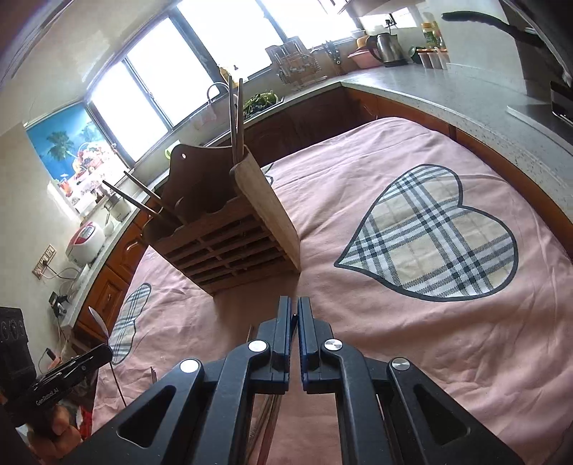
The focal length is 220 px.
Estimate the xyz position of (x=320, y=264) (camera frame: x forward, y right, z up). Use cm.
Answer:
(24.5, 3.3, -2.1)

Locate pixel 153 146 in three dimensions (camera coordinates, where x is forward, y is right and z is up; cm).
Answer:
(172.4, -137.9, 98.5)

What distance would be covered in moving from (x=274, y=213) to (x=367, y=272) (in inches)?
4.50

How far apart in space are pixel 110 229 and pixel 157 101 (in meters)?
1.337

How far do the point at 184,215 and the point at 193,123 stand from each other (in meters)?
1.798

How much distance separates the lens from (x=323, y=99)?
100.1 cm

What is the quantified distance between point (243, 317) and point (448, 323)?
21.0 cm

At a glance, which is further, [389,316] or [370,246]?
[370,246]

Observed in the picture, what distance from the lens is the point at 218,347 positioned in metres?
0.226

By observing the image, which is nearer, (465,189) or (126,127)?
(465,189)

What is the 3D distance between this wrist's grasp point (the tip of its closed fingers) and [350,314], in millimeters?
82

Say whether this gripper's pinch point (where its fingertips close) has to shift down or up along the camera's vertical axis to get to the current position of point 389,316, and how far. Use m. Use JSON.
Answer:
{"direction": "down", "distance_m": 0.023}

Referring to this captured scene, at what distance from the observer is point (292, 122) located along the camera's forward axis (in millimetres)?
1109

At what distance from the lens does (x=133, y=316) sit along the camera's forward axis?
36.2 cm

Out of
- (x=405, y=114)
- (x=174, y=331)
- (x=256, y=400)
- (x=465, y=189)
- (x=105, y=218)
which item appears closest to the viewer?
(x=256, y=400)

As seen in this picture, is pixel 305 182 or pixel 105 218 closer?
pixel 305 182

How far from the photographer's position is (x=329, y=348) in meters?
0.076

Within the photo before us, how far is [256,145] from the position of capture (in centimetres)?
120.1

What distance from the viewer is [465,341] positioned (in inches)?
4.52

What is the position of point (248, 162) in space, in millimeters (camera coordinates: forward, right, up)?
(205, -42, 82)

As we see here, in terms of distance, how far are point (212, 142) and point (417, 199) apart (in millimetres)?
1254

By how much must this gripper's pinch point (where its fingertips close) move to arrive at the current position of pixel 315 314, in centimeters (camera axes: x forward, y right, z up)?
(7.6, 2.2, -3.0)

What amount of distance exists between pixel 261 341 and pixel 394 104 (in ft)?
2.225

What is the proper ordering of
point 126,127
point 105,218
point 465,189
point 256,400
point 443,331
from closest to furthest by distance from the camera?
1. point 443,331
2. point 256,400
3. point 465,189
4. point 105,218
5. point 126,127

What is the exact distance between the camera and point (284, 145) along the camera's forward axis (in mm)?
1210

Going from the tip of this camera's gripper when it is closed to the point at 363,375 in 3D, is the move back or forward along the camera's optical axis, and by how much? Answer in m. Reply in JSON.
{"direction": "back", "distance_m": 0.069}

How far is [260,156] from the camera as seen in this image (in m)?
1.254
